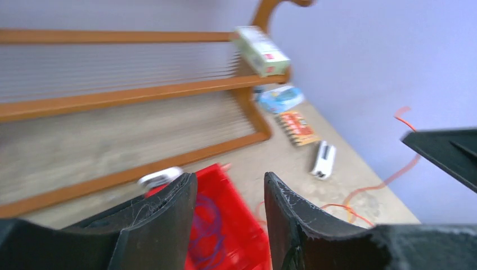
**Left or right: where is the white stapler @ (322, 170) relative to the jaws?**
Right

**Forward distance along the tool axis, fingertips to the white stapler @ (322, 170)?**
23 cm

